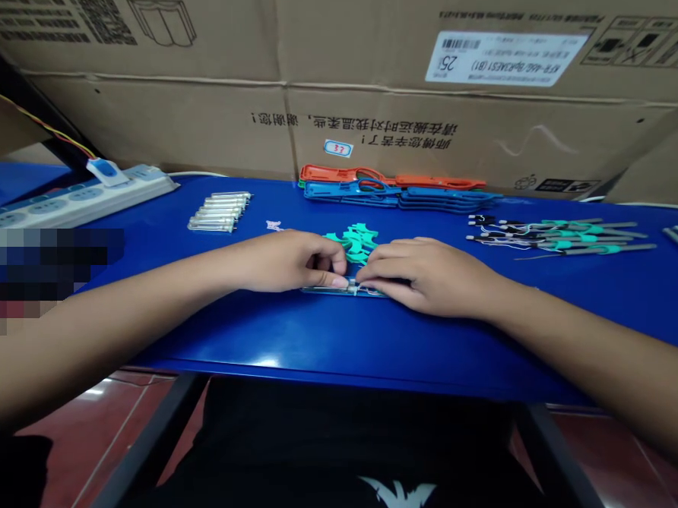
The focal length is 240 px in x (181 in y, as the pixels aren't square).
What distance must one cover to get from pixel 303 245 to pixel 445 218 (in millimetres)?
256

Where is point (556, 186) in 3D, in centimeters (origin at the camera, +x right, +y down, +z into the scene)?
(36.6, -14.9, 41.8)

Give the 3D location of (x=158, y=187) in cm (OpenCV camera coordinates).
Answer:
(-28.1, -13.8, 38.5)

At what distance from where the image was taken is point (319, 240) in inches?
9.24

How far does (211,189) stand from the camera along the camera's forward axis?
1.364 feet

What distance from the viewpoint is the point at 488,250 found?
0.327 m

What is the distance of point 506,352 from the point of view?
219 mm

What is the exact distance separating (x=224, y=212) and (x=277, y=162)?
0.149m

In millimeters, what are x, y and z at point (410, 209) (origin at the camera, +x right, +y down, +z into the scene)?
(113, -93, 388)

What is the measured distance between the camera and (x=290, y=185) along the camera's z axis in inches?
17.21

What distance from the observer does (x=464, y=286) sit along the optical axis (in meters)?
0.192

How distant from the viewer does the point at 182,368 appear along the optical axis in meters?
0.214

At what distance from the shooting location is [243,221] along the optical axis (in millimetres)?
356

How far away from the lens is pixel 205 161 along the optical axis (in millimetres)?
428

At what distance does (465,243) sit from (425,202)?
10.8 centimetres
